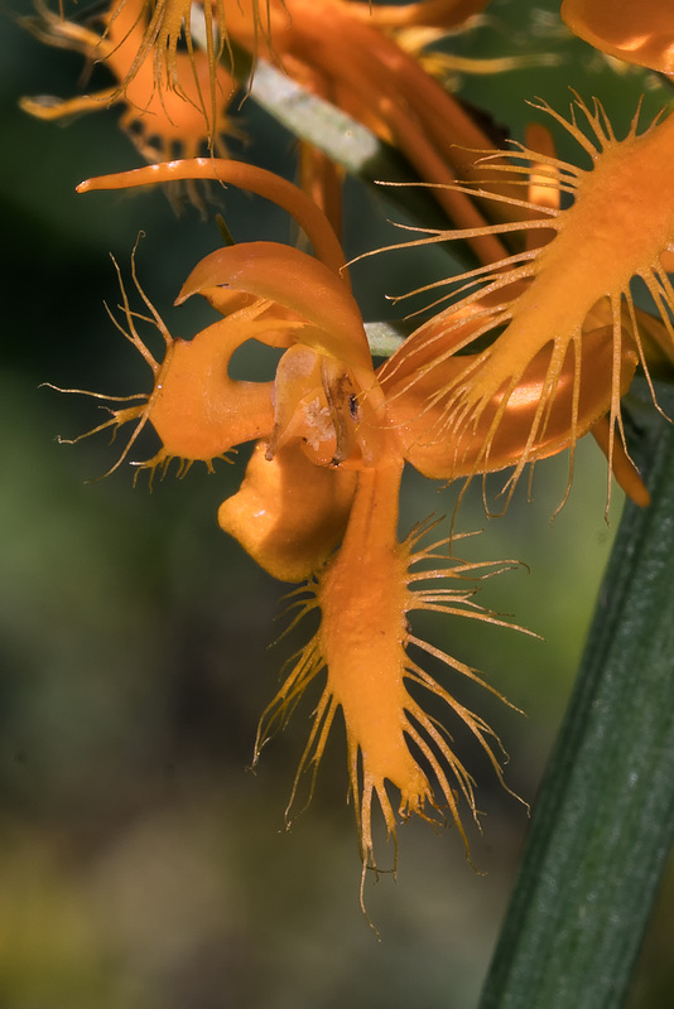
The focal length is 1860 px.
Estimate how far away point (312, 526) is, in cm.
6.6
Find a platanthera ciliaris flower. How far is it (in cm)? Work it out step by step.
Pixel: (322, 502)
Edge pixels: (201, 159), (463, 835)
Size in pixels = sqrt((463 - 201)^2 + (835 - 159)^2) = 725 px
True size: about 2.5 cm
Depth = focal length * true size / size in pixels = 1860 * 2.5 / 725 = 6.4 cm
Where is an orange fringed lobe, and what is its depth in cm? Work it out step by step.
Pixel: (385, 666)
Edge pixels: (370, 469), (374, 863)
Size in pixels = sqrt((374 - 370)^2 + (863 - 469)^2) = 394 px
True size: about 1.4 cm
Depth = focal length * true size / size in pixels = 1860 * 1.4 / 394 = 6.6 cm
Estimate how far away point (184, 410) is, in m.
0.064
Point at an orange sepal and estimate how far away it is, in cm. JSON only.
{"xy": [509, 413], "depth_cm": 6.1}
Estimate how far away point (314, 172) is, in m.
0.078
